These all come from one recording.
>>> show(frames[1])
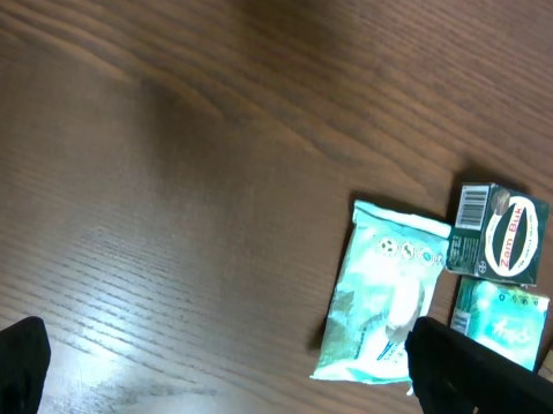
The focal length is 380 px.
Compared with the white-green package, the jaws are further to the left in the image.
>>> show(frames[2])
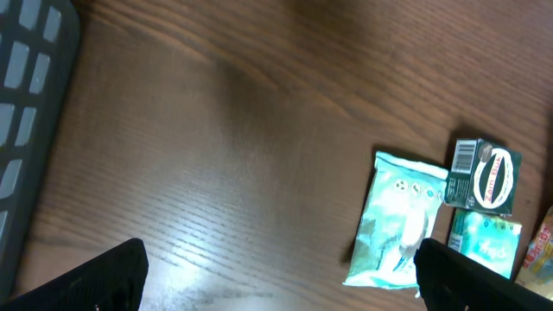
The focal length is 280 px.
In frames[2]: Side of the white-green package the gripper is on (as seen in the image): left
